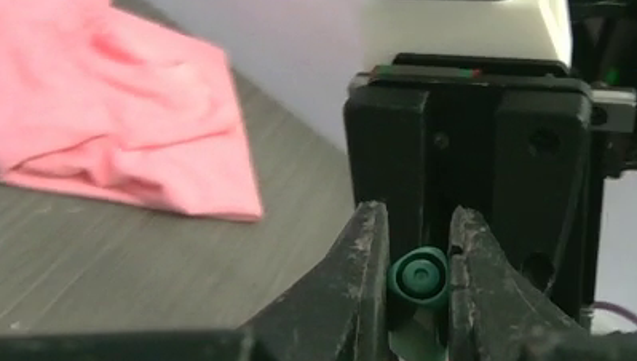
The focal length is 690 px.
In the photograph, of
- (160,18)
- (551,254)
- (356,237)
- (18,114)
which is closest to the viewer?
(356,237)

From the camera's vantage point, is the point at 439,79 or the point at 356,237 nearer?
the point at 356,237

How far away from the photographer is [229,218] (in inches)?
21.42

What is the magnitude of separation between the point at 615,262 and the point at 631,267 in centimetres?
1.9

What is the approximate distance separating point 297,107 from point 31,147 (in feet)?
1.023

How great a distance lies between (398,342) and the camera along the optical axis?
0.126m

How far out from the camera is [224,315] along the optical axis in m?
0.480

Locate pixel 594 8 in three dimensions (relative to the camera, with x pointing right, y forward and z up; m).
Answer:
(0.097, 0.227, 0.060)

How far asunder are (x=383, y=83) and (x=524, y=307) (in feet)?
0.346

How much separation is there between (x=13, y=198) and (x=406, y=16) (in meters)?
0.342

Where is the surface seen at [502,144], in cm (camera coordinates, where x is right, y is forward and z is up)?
(4.6, 16.6, 0.9)

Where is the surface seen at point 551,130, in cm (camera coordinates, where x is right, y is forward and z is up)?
(5.7, 16.1, 1.2)

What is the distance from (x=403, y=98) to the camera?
177 millimetres

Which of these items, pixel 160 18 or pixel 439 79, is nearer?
pixel 439 79

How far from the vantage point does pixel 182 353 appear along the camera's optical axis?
0.037m

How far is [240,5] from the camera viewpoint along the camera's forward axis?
2.299ft

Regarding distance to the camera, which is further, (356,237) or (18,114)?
(18,114)

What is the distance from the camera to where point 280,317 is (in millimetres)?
91

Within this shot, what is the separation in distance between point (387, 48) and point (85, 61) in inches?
15.98

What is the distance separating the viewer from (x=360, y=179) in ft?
0.603

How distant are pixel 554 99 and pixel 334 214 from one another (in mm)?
475

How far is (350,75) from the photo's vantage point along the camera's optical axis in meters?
0.699

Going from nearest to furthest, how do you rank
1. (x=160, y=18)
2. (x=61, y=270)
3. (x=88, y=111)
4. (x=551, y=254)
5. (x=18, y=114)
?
(x=551, y=254), (x=61, y=270), (x=18, y=114), (x=88, y=111), (x=160, y=18)
